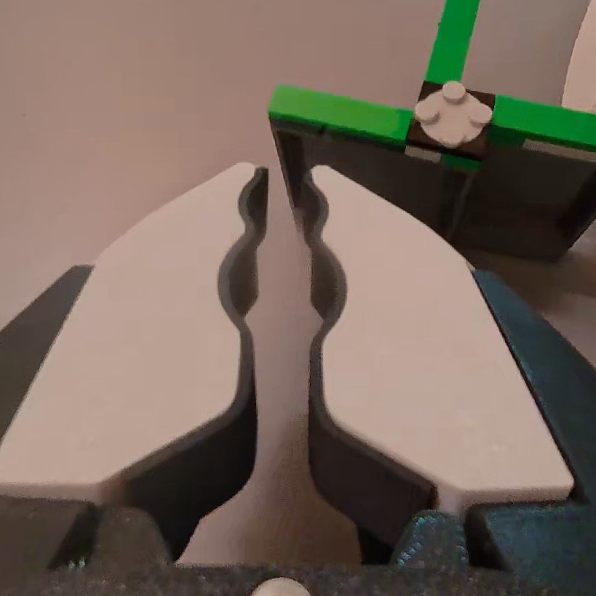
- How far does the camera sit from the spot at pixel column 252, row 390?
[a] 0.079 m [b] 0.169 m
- [a]
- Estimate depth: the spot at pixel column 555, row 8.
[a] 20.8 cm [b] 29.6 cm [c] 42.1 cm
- [a]
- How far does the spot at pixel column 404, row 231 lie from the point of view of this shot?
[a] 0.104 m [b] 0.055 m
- [a]
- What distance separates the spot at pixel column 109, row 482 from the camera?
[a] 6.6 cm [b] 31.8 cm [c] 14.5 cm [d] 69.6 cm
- [a]
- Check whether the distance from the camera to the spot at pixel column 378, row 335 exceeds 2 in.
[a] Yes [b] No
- [a]
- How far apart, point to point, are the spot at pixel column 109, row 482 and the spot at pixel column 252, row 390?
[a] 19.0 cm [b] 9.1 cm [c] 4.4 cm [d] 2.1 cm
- [d]
